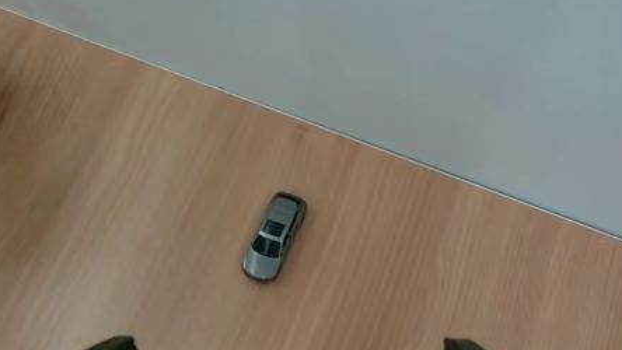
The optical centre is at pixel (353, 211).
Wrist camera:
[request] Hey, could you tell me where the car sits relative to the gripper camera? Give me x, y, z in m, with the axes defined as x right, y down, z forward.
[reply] [-0.047, 0.000, 0.381]
